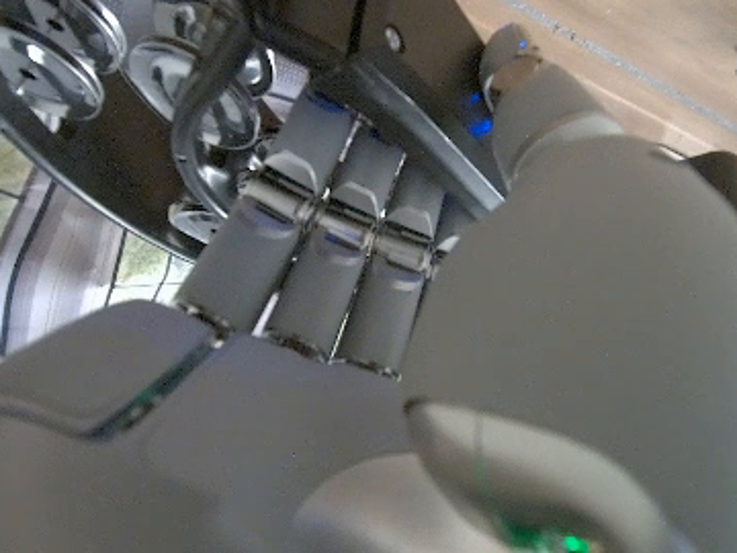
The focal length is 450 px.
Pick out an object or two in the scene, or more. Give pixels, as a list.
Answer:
- jingles (58, 39)

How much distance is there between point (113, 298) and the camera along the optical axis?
23.64 inches

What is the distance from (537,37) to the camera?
0.527 metres

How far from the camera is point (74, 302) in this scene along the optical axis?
59.3 centimetres

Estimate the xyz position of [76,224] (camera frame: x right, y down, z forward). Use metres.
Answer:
(-0.355, -0.061, 0.588)

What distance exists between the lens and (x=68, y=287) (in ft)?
1.905

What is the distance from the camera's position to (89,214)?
0.591 m

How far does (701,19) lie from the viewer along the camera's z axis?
36.2 cm

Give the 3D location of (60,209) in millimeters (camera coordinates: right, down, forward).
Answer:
(-374, -77, 586)

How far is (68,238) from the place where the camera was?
1.913 ft

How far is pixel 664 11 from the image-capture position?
14.55 inches
